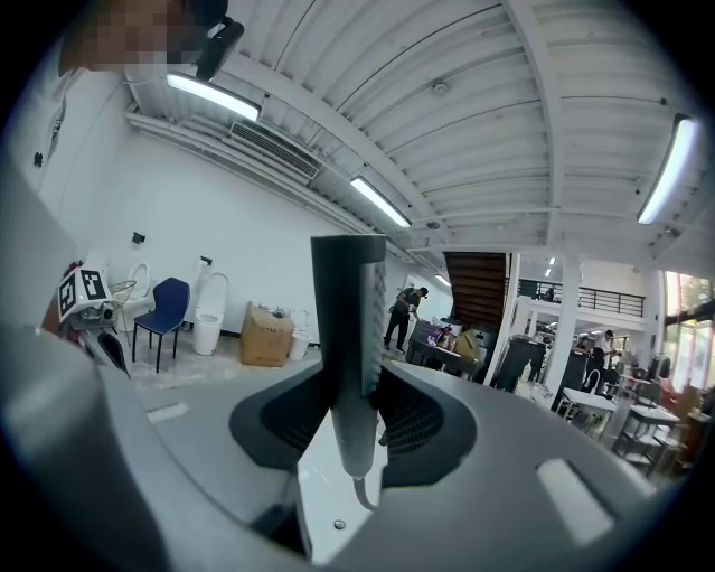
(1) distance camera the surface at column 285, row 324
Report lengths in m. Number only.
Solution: 2.18
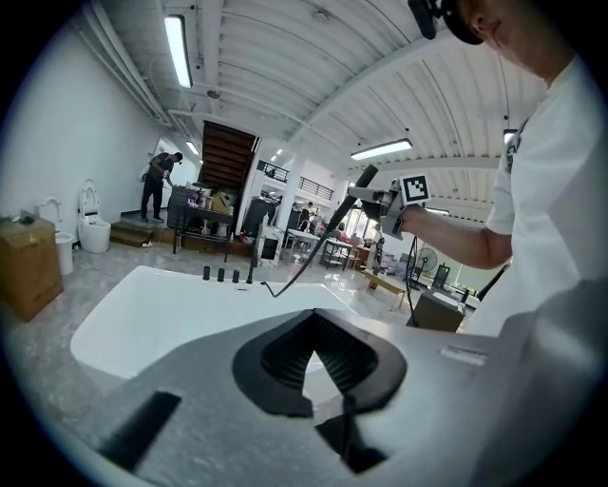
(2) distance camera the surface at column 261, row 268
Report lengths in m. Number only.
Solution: 2.71
